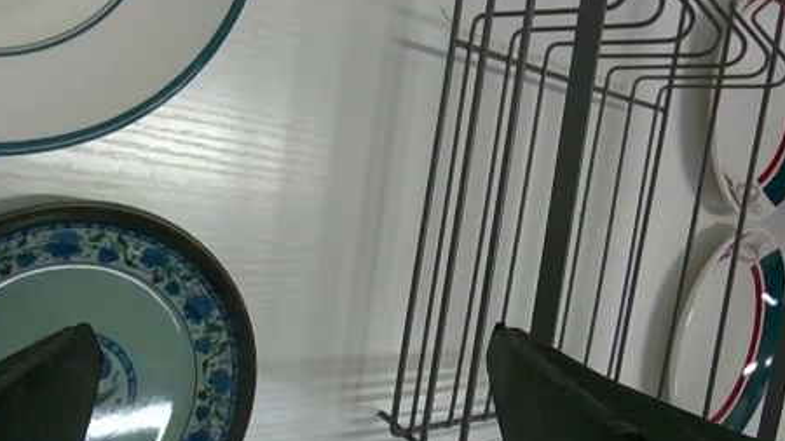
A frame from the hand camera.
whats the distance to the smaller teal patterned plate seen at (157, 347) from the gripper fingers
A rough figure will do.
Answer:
14 centimetres.
